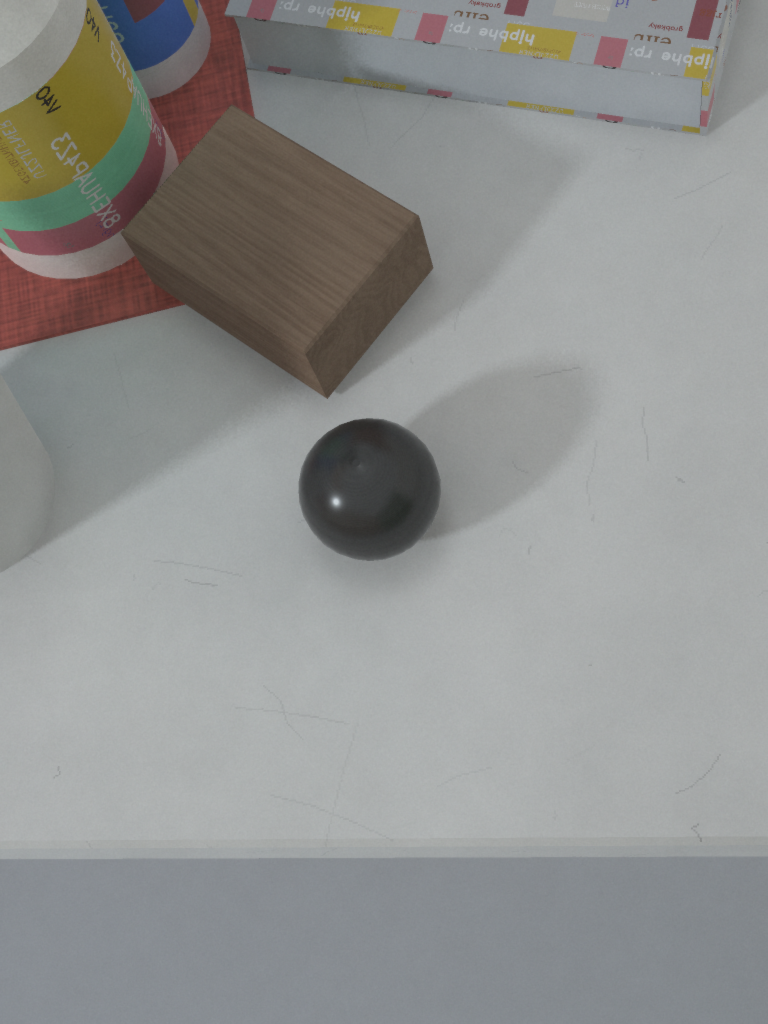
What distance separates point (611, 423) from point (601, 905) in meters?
0.693

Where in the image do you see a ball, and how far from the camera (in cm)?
[369,489], 38.8 cm

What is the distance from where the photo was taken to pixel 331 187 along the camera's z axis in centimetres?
42.7

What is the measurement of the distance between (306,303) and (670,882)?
0.735m

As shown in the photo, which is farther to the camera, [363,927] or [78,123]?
[363,927]

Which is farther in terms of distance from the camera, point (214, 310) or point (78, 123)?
point (214, 310)

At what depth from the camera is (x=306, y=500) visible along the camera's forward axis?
39.8cm

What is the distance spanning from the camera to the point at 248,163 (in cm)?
43.5

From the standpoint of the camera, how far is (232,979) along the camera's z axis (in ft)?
3.495

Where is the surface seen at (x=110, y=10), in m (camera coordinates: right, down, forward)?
(-0.084, -0.154, 0.448)

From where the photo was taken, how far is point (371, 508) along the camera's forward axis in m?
0.389

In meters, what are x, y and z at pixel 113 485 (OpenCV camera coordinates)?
(-0.082, -0.008, 0.444)

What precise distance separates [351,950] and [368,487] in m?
0.745

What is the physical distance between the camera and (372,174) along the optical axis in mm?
467

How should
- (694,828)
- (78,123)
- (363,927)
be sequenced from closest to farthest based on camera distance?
(694,828), (78,123), (363,927)

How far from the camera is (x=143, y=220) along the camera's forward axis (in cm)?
43.4

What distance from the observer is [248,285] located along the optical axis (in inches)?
16.56

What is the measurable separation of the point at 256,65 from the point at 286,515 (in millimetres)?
161
